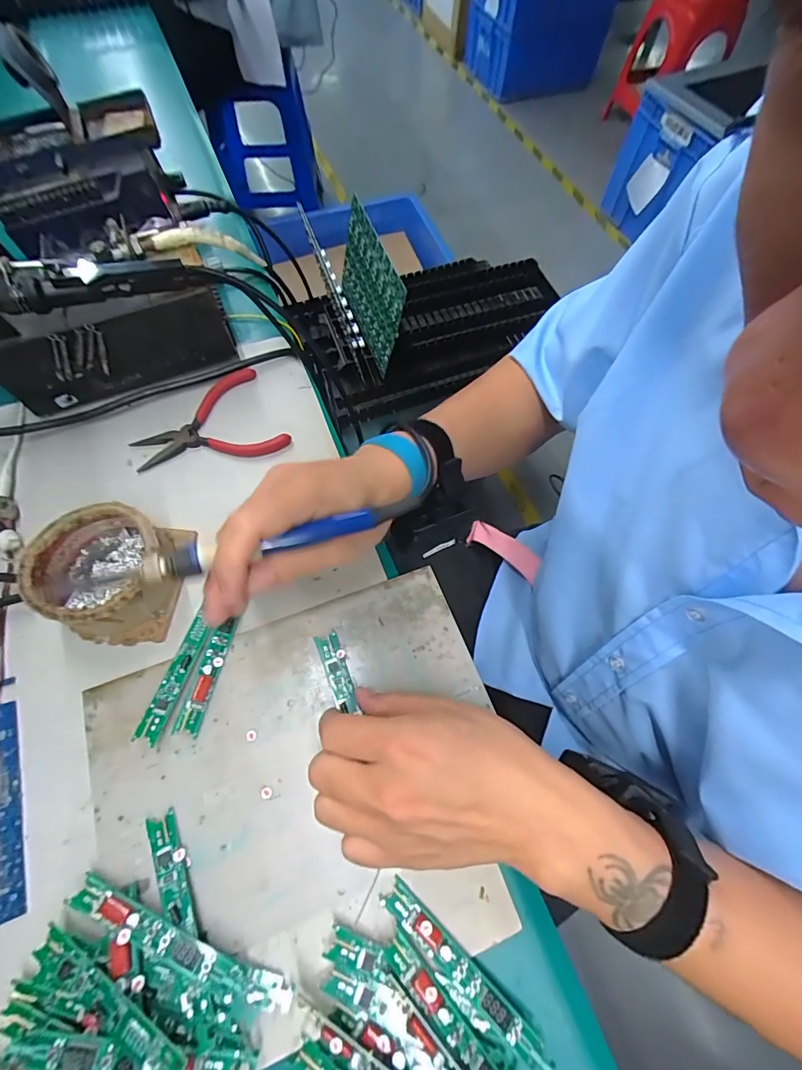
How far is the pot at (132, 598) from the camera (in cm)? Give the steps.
Opposite edges: (16, 582), (183, 582)
Real span ~ 11.6 cm
Span in pixels = 183 - 16 = 167 px
Focal length ~ 450 px
Depth = focal length * real span / span in pixels = 450 * 11.6 / 167 = 31.3 cm
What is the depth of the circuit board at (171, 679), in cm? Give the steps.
Opposite edges: (201, 613), (135, 739)
Real span ~ 9.6 cm
Span in pixels = sqrt((201 - 135)**2 + (739 - 613)**2) = 142 px
Depth = focal length * real span / span in pixels = 450 * 9.6 / 142 = 30.4 cm
